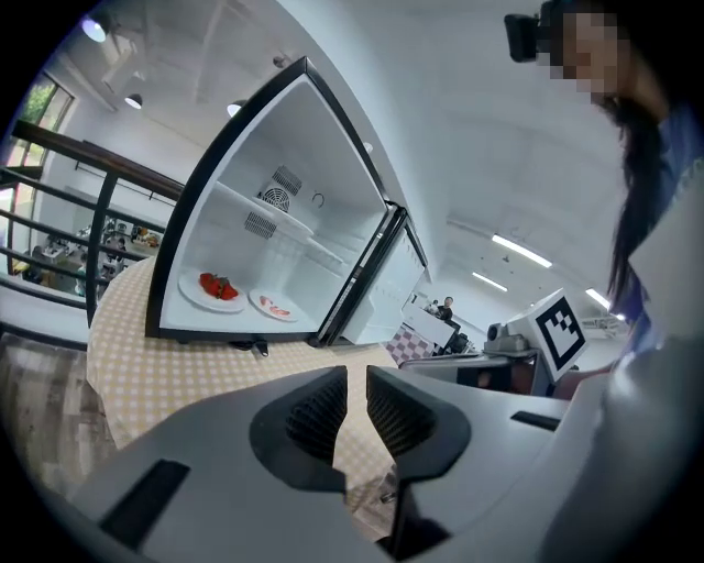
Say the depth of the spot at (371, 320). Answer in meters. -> approx. 0.495 meters
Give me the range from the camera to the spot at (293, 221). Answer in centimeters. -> approx. 27.9 centimeters
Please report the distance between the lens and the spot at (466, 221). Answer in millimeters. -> approx. 3227 millimeters
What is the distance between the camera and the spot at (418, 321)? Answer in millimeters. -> approx. 1760 millimeters
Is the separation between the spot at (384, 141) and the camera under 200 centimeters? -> yes
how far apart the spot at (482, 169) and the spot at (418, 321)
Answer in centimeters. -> approx. 241.7 centimeters
